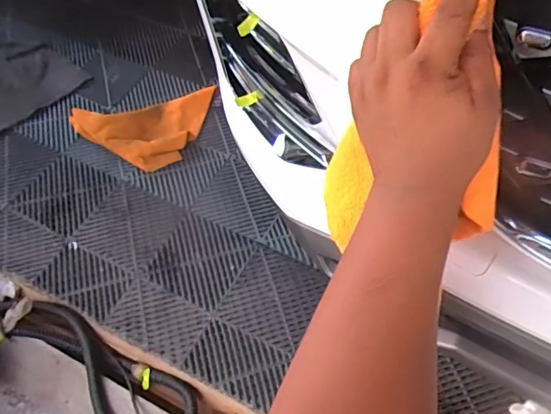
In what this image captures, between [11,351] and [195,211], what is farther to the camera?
[195,211]

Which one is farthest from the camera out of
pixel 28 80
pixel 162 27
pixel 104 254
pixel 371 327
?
pixel 162 27

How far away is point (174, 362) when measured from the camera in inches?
40.19

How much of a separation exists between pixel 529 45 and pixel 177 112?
1165mm

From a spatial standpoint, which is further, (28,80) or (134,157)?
(28,80)

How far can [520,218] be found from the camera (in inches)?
18.39

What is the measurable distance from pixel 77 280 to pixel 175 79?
0.705 m

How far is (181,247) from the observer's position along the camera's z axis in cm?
117.8

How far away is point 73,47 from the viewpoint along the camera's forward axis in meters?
1.585

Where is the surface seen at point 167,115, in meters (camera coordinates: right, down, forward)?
(-0.302, -0.256, 1.404)

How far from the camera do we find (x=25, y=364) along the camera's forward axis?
103.0 cm

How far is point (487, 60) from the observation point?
0.329m

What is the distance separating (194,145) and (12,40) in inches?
33.34

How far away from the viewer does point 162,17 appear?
1678mm

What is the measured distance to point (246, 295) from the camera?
3.605ft

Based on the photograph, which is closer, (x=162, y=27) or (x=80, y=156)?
(x=80, y=156)

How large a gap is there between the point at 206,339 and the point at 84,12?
128.4cm

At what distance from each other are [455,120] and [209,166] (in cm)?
104.1

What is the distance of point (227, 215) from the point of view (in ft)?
3.991

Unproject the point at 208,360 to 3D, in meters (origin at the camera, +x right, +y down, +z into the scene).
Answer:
(-0.134, 0.310, 1.010)

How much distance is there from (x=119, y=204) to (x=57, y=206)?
168mm

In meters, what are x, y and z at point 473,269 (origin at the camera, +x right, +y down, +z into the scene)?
(0.230, 0.072, 0.581)

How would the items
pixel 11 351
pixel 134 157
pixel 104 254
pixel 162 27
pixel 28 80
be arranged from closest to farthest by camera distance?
pixel 11 351 → pixel 104 254 → pixel 134 157 → pixel 28 80 → pixel 162 27
